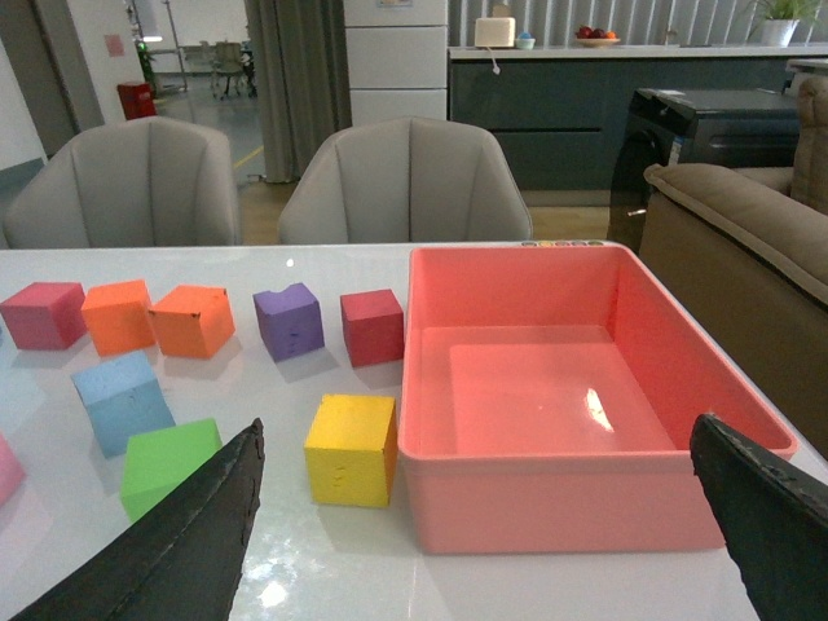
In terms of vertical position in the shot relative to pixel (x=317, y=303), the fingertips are further down.
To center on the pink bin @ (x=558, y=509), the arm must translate right.
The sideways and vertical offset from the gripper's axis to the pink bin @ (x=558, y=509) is 8.5 centimeters to the right and 20.6 centimeters down.
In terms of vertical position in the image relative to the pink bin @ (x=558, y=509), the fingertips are further up.
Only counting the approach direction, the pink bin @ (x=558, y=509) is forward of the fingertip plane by 15.1 centimeters.
